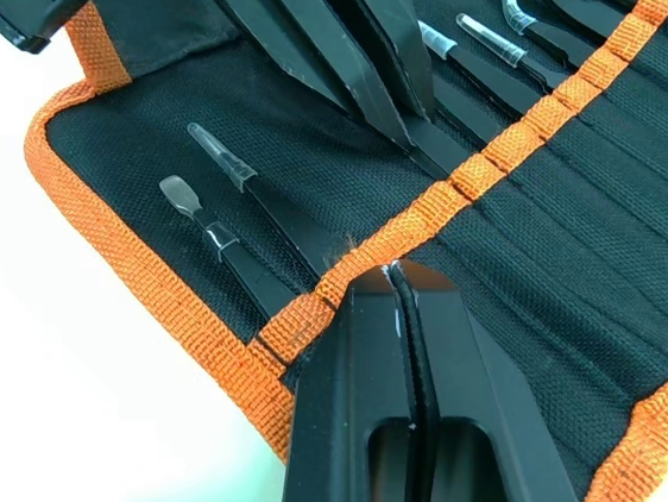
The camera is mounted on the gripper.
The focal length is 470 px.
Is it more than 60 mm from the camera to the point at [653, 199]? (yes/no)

yes

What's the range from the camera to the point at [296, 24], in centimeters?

I'd estimate 10.6 cm.

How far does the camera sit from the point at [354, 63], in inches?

4.2 in, roughly.

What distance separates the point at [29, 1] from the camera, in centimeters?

The point at [29, 1] sits about 10.7 cm away.

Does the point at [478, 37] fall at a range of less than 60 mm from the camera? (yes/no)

no

